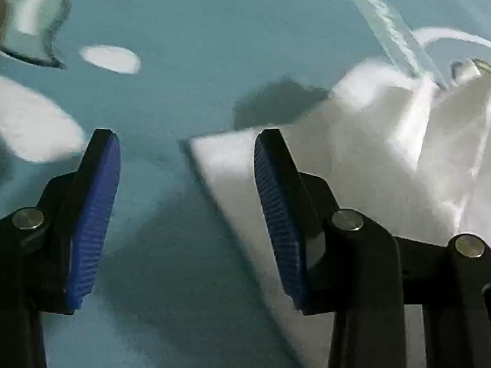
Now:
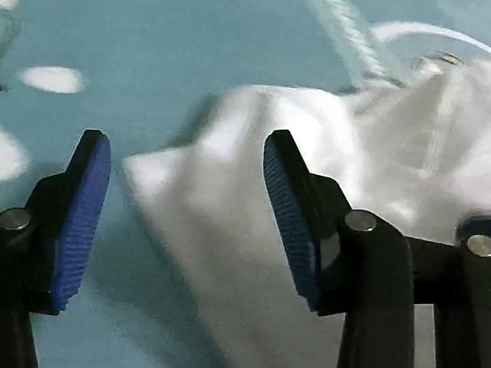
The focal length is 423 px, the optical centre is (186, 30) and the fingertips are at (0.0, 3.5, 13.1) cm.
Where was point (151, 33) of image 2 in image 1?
[204, 20]
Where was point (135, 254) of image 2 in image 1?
[190, 238]
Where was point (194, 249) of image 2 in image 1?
[256, 232]
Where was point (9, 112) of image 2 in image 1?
[65, 89]
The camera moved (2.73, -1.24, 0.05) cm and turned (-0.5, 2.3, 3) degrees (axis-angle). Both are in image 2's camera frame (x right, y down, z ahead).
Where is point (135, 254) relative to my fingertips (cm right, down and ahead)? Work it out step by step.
In image 1: (190, 238)
Lens distortion: too large to triangulate
Depth: about 17.6 cm
Right of the camera: about -2.4 cm
Down from the camera: about 10.4 cm
Offset = (right, down, depth) - fingertips = (-2.4, 10.4, 17.6) - (0.0, 3.5, 13.1) = (-2.4, 6.9, 4.5) cm
Between the fingers? no
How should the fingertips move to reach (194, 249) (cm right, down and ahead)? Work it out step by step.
In image 1: (256, 232)
Lens distortion: too large to triangulate
Depth: about 18.0 cm
Right of the camera: about 0.4 cm
Down from the camera: about 10.3 cm
Offset = (right, down, depth) - fingertips = (0.4, 10.3, 18.0) - (0.0, 3.5, 13.1) = (0.4, 6.8, 4.9) cm
Between the fingers? no
